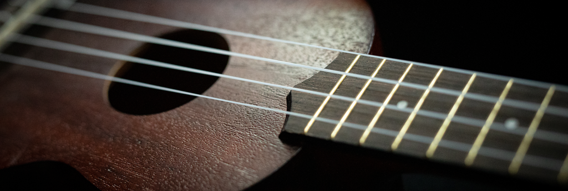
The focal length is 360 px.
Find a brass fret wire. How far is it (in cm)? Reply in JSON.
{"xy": [530, 133], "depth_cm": 14.0}
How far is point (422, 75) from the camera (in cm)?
16.8
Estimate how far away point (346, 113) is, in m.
0.16
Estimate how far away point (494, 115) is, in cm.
14.8
